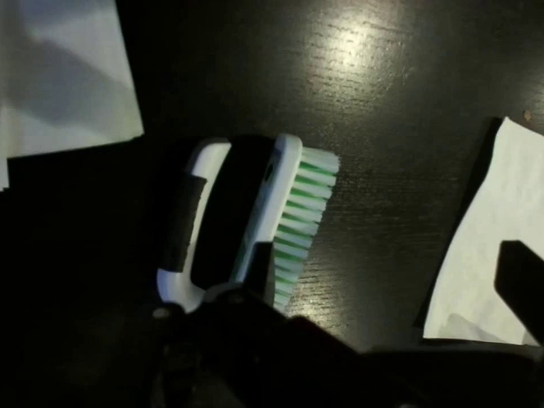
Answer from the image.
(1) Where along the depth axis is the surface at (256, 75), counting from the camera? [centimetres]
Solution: 21.1 cm.
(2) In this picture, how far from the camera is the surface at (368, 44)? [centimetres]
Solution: 22.7 cm.
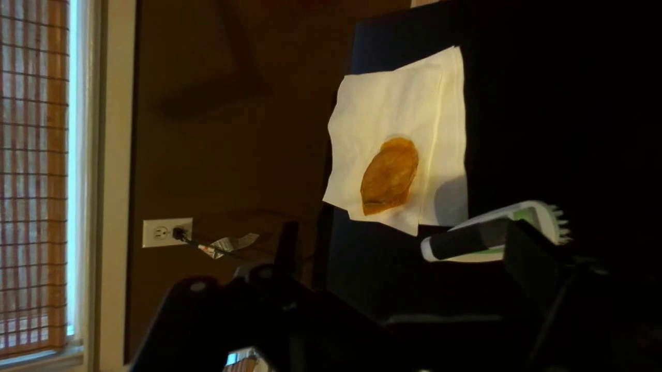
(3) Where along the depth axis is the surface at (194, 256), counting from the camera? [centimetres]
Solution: 101.5 cm.
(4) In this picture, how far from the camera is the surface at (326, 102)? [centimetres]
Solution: 114.1 cm.
